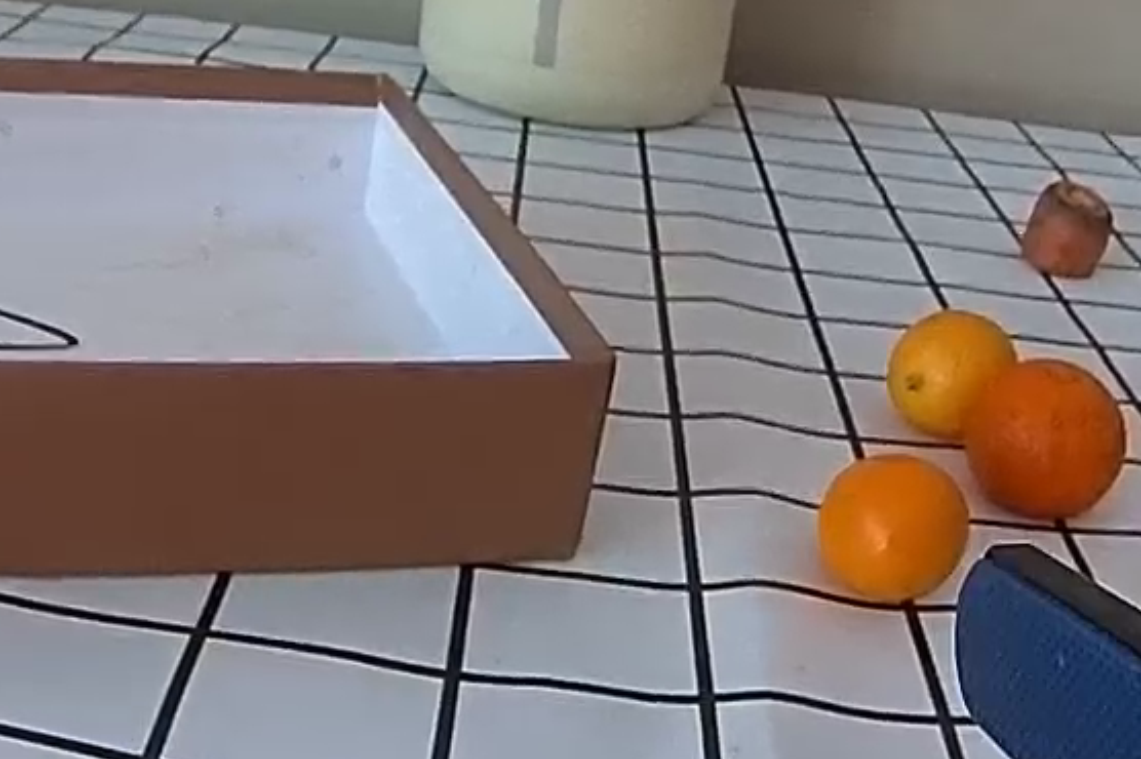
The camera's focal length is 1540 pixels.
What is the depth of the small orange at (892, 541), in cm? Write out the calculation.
Physical span ~ 3.2 cm
Endpoints: (892, 456), (892, 608)
Apparent span = 608 - 456 = 152 px
Depth = focal length * physical span / apparent span = 1540 * 3.2 / 152 = 32.4 cm
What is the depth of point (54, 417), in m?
0.273
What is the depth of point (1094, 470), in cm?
33.7
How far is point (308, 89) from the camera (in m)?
0.480
